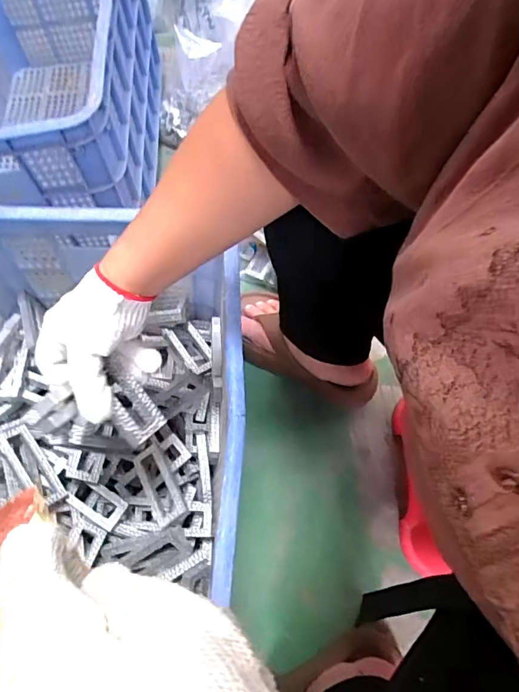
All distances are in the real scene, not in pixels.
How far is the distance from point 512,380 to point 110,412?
0.317m

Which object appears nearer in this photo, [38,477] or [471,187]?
[471,187]

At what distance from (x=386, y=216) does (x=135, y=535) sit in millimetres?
480

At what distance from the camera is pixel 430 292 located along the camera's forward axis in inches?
8.09

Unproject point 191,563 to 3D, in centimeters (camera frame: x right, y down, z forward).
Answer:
(-8.5, 26.9, 54.3)

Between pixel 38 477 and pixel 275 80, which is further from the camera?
pixel 38 477

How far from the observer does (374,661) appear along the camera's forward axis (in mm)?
549

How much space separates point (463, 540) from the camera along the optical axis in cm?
21.5

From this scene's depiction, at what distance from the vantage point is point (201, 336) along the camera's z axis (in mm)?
695

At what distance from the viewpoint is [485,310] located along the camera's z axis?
182 mm

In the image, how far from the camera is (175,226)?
343 millimetres

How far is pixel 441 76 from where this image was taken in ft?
0.670

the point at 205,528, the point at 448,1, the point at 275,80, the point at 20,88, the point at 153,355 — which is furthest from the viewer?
the point at 20,88

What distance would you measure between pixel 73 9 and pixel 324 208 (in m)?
0.863

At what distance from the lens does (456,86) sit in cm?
20.5

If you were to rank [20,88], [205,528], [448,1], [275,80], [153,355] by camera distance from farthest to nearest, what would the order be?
[20,88] > [205,528] > [153,355] > [275,80] > [448,1]

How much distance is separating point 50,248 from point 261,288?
0.367 metres

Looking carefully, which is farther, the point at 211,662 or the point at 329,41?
the point at 329,41

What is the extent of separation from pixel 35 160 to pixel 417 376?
1.869 ft

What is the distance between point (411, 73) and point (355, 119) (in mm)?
35

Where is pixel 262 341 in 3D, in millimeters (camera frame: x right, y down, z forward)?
(1, -5, 713)

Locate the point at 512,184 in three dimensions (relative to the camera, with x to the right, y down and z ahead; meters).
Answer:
(0.092, -0.059, 0.187)

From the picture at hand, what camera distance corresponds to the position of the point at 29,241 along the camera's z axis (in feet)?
1.810
